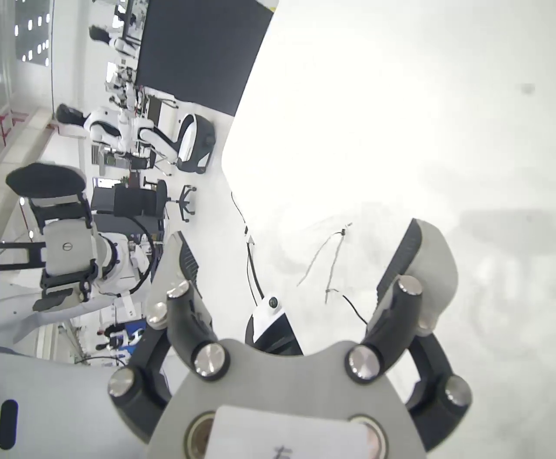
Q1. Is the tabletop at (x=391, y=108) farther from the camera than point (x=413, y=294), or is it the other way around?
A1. The tabletop at (x=391, y=108) is the farther one.

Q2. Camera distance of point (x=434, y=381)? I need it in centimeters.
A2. About 7.0 cm from the camera.

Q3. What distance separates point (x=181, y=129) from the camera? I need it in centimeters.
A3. Roughly 242.6 cm.

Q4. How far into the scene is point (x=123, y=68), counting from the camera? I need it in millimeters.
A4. Approximately 3337 mm.

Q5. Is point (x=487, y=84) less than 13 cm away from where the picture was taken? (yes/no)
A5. no

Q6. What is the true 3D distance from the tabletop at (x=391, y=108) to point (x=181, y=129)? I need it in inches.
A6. About 108.5 in apart.

